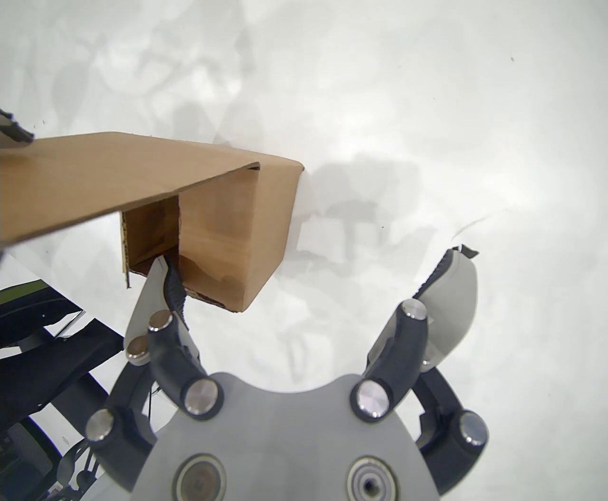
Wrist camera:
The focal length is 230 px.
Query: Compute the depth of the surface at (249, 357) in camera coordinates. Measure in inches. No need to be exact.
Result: ~10 inches
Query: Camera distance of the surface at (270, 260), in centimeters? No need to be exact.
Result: ~15 centimeters
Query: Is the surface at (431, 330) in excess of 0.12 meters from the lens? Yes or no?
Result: no
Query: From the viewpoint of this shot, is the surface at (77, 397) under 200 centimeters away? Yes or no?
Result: yes
